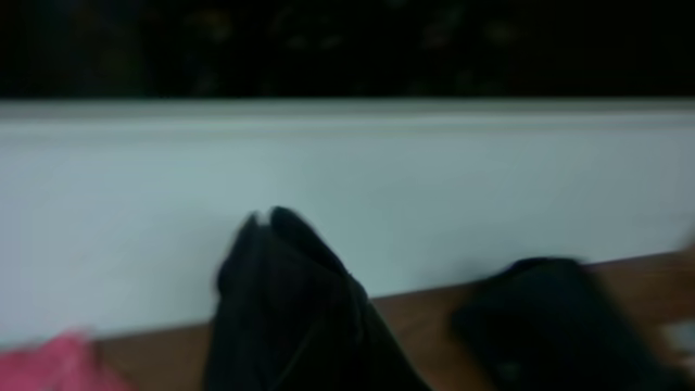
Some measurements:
> which is deeper the point at column 390, row 263 or the point at column 198, row 215
the point at column 390, row 263
> How far does the camera sit from the point at column 460, row 224? Roughly is fine.
roughly 63 cm
> I want to know how far the point at column 483, row 356 is from the camera. Roughly is fine.
roughly 58 cm
> I'm trying to figure out if the point at column 261, row 209 or the point at column 553, row 216 is closer to the camera. Which?
the point at column 261, row 209
> Please give distance of the point at column 483, row 356 from the point at column 47, row 262. Roughly is fine.
roughly 66 cm
> Camera-to-point at column 47, row 262 range? Roughly is fine.
roughly 47 cm
